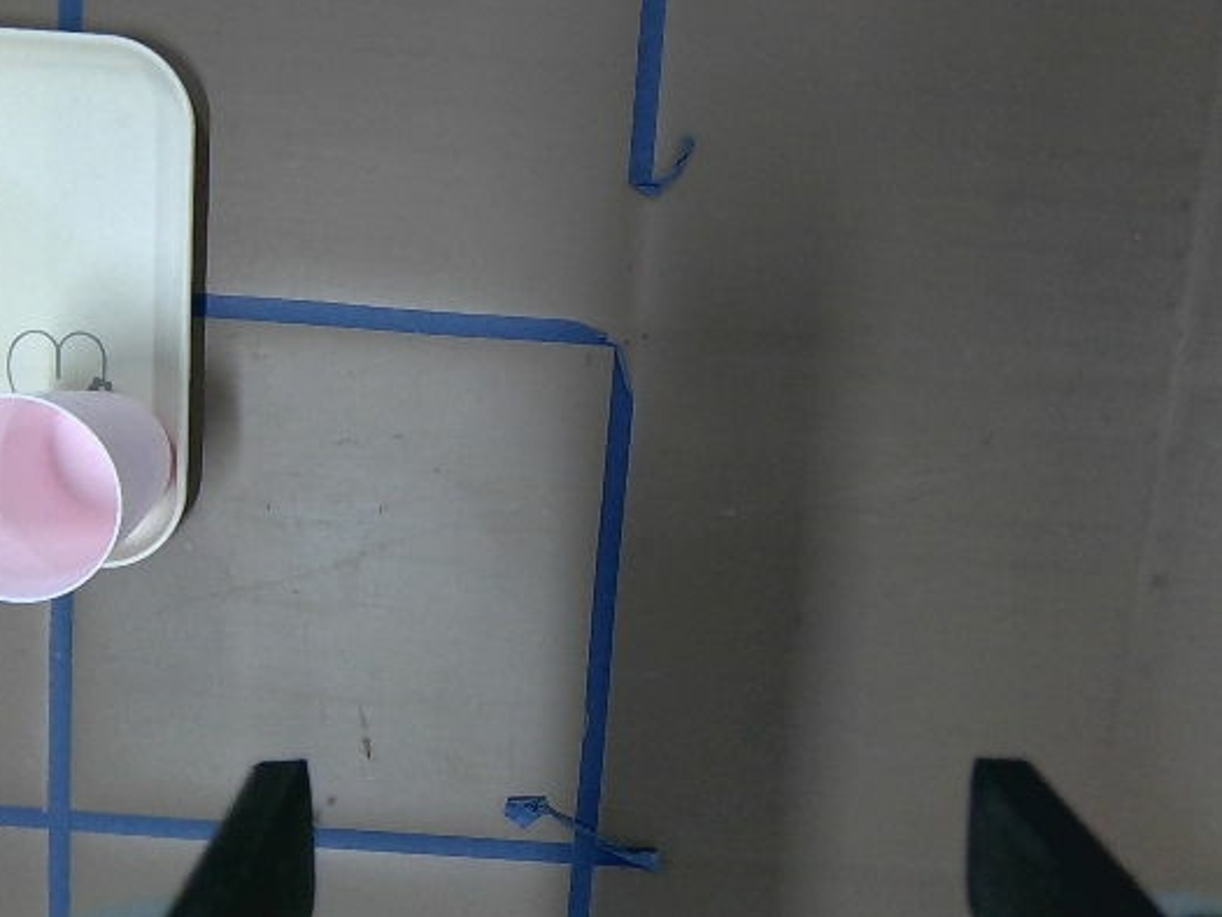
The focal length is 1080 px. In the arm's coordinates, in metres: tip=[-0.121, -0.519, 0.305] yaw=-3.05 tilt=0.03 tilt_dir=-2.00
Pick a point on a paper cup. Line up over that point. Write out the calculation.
Paper cup: pixel (26, 482)
Going straight down, the gripper lands at: (590, 463)
Offset right in the image ≈ -0.233 m
Offset up in the image ≈ 0.000 m
Image right, in the arm's axes = (cos(yaw), sin(yaw)) = (cos(-3.05), sin(-3.05)) = (-0.996, -0.091)
Image up, in the arm's axes = (-sin(yaw), cos(yaw)) = (0.091, -0.996)
Move = offset right × image right + offset up × image up = -0.233 × (-0.996, -0.091) + 0.000 × (0.091, -0.996) = (0.232, 0.021) m
Goal = tip + move = (-0.121, -0.519) + (0.232, 0.021) = (0.111, -0.498) m
Length of the move = √(0.232² + 0.021²) = 0.233 m
Already lined up (within 0.02 m)? 0.233 ≥ 0.02, so no
